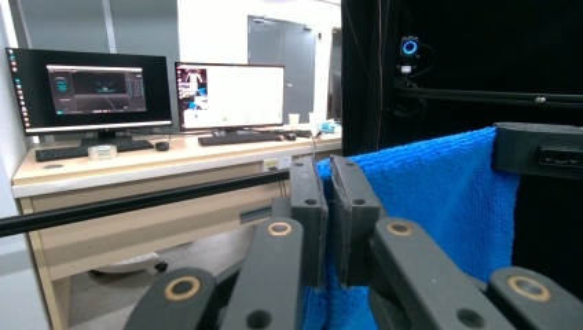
* **viewer distance to the spot at pixel (410,136):** 57.3 in
* **range to the spot at pixel (44,102):** 51.0 in
* **the blue towel @ (440,200) distance to camera:** 6.3 in
* **estimated depth of the spot at pixel (10,167):** 39.5 in
